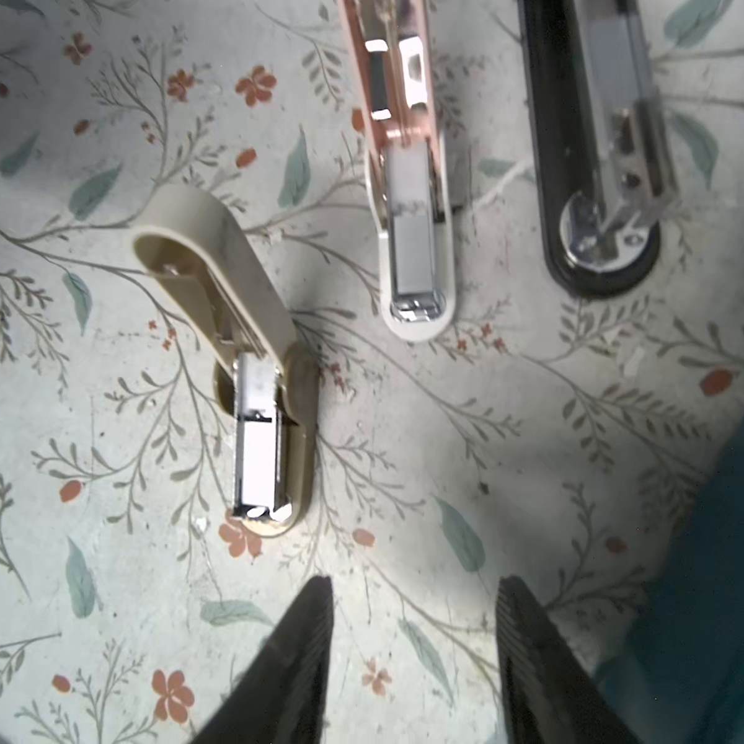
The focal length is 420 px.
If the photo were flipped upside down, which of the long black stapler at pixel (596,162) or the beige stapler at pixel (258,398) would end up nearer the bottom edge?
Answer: The long black stapler
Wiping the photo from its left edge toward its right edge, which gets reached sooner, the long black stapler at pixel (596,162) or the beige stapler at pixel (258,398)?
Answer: The beige stapler
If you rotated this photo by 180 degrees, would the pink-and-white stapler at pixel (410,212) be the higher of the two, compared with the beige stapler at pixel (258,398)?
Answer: No
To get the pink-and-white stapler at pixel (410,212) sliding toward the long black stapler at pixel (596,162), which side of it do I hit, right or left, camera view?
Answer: Left
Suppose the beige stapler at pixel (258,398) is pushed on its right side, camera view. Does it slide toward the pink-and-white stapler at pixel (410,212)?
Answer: No
